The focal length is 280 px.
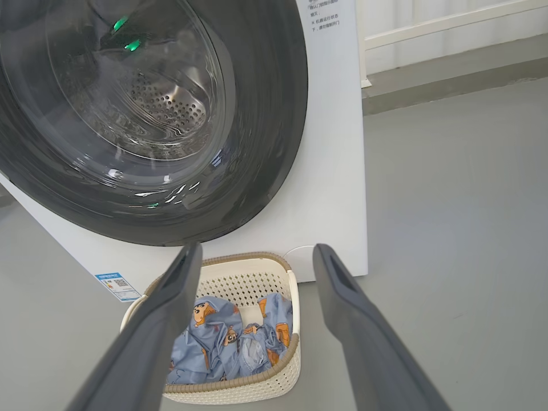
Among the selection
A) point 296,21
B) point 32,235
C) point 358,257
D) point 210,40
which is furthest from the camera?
point 32,235

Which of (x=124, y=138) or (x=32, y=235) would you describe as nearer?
(x=124, y=138)

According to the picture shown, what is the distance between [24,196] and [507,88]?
55.10 inches

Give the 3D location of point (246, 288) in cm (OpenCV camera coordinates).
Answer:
(-5.3, 16.0, 53.7)

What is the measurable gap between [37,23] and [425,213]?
743mm

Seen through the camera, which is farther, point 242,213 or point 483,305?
point 483,305

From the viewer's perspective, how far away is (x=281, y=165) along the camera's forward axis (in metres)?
0.340

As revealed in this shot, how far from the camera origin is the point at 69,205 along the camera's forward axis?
0.407 meters

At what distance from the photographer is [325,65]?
1.034 feet

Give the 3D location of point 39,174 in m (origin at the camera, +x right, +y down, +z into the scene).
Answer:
(-0.350, -0.047, 0.381)

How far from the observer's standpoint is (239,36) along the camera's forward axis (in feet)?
0.881

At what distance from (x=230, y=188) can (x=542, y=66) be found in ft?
3.969

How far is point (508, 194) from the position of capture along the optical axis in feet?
2.057

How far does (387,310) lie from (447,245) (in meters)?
0.187

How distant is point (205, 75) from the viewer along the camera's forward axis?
337mm

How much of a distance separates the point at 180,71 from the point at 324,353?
47.3 cm

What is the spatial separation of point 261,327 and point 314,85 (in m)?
0.366

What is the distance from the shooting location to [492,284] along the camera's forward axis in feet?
1.594

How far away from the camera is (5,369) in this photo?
22.17 inches

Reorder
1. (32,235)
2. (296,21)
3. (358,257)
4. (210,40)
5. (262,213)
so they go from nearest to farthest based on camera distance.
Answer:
1. (296,21)
2. (210,40)
3. (262,213)
4. (358,257)
5. (32,235)

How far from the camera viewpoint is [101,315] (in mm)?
629

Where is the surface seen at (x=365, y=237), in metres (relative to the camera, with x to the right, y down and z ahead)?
(0.151, 0.054, 0.480)

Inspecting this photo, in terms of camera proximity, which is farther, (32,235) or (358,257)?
(32,235)
